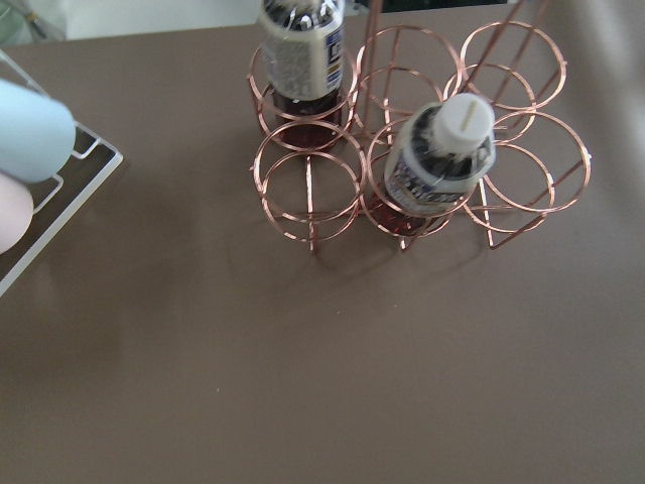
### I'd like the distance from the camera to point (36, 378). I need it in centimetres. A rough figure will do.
~41 centimetres

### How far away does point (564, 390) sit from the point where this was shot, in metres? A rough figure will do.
~0.43 metres

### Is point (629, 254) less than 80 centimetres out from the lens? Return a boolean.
True

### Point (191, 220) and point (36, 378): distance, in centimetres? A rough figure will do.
~19 centimetres

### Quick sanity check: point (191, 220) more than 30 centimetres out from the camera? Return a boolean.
True

